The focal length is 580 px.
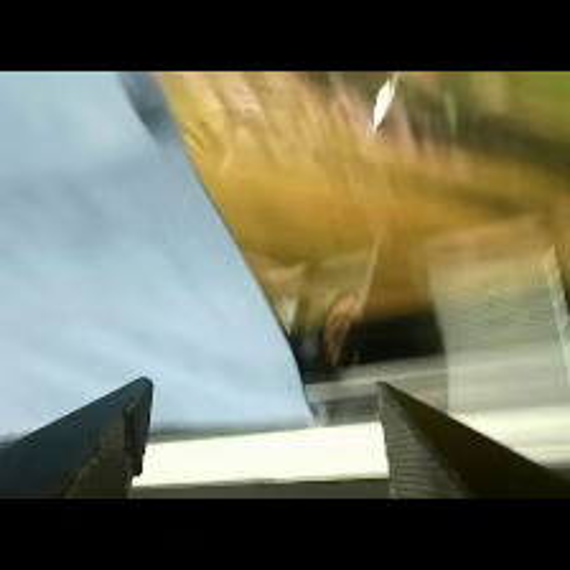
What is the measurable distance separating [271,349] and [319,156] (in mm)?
118

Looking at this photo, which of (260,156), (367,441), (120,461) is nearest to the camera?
(120,461)

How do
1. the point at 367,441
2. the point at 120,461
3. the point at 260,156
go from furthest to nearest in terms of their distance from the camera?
the point at 367,441, the point at 260,156, the point at 120,461

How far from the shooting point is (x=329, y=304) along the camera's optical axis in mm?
285

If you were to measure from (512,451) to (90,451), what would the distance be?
0.336 feet

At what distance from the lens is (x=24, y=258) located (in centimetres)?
29.8

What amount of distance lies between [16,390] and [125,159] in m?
0.20

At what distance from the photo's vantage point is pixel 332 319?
0.959 ft

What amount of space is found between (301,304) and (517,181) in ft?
0.36

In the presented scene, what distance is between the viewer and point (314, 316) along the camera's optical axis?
0.961 ft

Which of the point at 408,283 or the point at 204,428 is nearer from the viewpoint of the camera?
the point at 408,283

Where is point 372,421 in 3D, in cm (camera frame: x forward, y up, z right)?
(34.5, -6.2, 7.4)

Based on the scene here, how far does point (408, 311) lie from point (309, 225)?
68mm

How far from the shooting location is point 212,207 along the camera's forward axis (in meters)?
0.26

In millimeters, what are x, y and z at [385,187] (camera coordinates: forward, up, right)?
(236, 52, 56)

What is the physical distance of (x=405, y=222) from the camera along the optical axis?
0.25 m

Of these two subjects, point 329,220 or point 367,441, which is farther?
point 367,441

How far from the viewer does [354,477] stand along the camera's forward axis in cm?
39.0

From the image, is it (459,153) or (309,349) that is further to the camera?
(309,349)

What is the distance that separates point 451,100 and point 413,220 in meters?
0.05

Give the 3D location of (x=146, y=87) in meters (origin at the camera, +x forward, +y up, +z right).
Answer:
(0.223, 0.087, -0.038)

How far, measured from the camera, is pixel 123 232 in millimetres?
274

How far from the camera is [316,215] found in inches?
9.86
